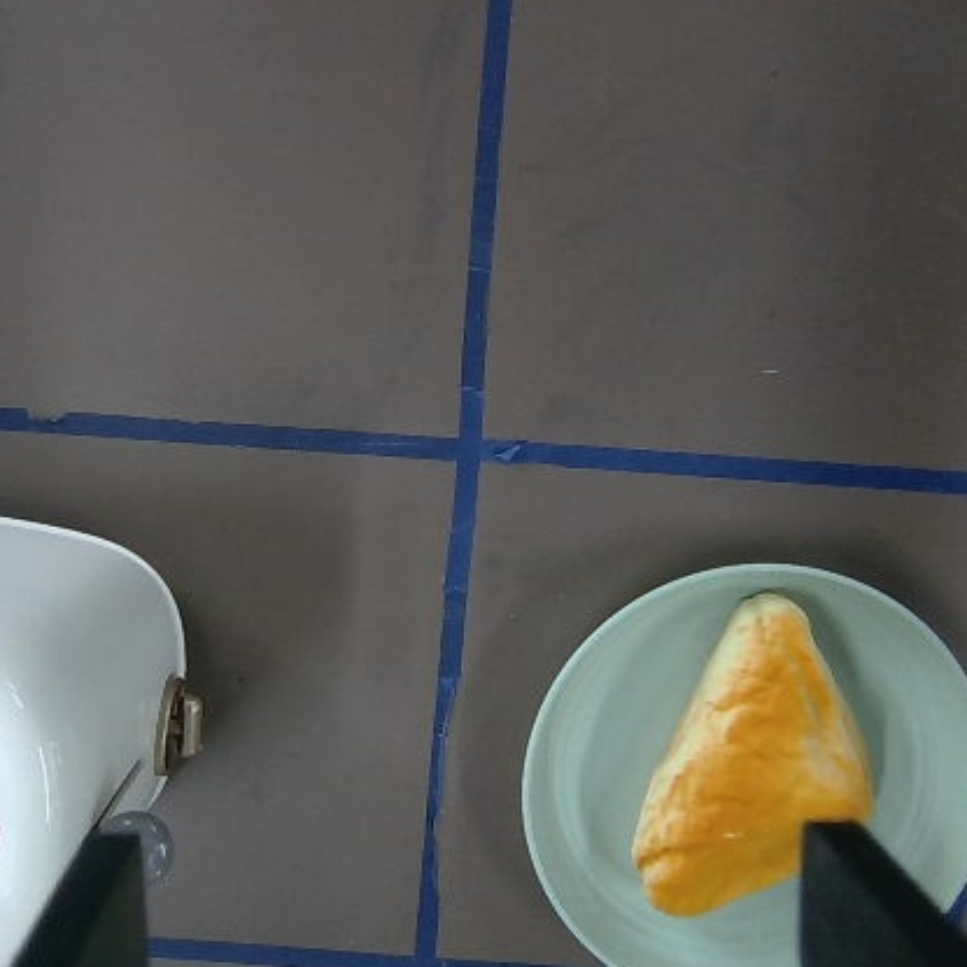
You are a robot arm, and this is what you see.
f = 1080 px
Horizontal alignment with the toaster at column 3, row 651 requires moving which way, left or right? left
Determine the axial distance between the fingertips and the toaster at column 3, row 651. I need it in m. 0.171
